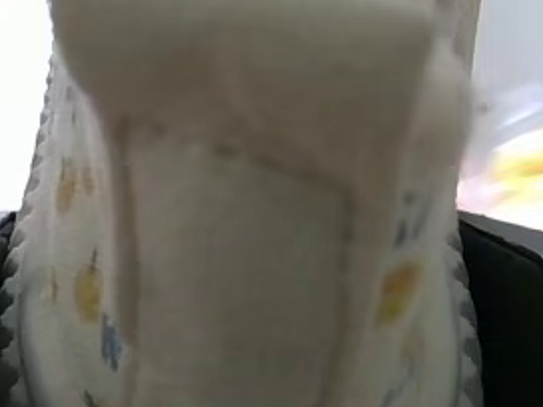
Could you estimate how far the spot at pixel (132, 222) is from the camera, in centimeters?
The depth is 6.0 centimeters.

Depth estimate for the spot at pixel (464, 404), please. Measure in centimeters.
The spot at pixel (464, 404) sits about 8.0 centimeters away.

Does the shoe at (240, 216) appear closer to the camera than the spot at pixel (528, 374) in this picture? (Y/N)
Y

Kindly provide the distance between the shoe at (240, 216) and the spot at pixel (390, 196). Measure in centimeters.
1.2 centimeters or so.

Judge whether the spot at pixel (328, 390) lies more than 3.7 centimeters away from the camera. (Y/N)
Y

